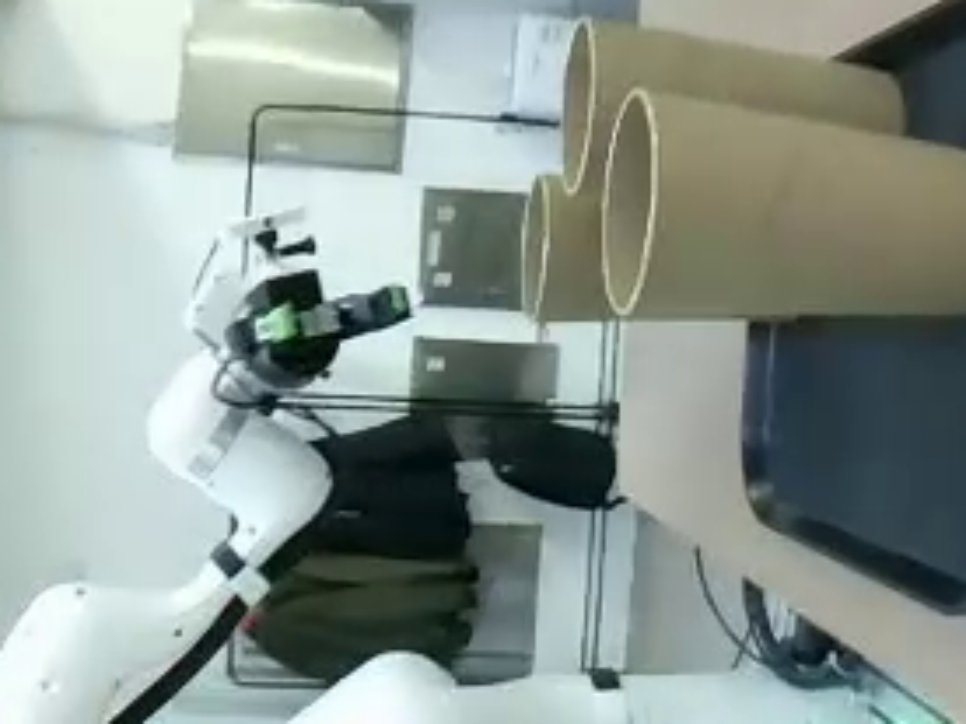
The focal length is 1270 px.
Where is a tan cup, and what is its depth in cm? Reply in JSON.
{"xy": [736, 215], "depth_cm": 43.5}
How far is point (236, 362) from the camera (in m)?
1.037
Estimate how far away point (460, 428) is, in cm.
427.0
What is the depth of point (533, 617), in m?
4.561
